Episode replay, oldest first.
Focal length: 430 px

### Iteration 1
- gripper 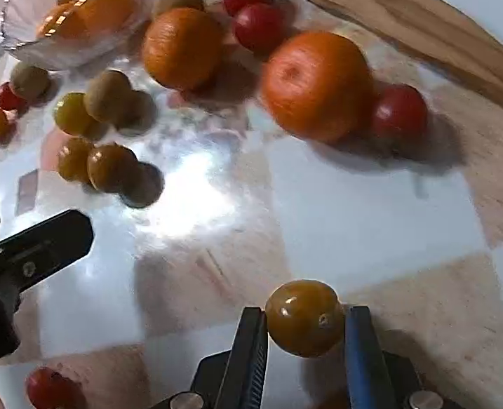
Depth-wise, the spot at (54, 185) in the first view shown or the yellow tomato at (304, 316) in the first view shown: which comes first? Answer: the yellow tomato at (304, 316) in the first view shown
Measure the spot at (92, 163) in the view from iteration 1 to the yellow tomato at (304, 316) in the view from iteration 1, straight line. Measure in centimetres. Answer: around 11.8 cm

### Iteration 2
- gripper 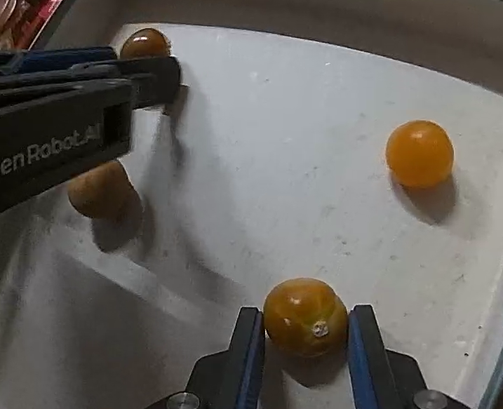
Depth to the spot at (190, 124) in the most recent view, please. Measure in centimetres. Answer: around 16.7 cm
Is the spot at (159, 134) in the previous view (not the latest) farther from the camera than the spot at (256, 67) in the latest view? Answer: yes
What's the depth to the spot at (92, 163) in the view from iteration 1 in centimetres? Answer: around 18.0 cm
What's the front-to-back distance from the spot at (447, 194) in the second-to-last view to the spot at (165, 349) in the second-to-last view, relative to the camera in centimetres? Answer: around 2.5 cm
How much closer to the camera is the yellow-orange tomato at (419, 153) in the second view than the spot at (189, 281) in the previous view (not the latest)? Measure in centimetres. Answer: 4.5 cm
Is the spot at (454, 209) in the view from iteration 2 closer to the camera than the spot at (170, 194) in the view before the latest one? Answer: yes
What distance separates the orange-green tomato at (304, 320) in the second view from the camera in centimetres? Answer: around 11.1 cm
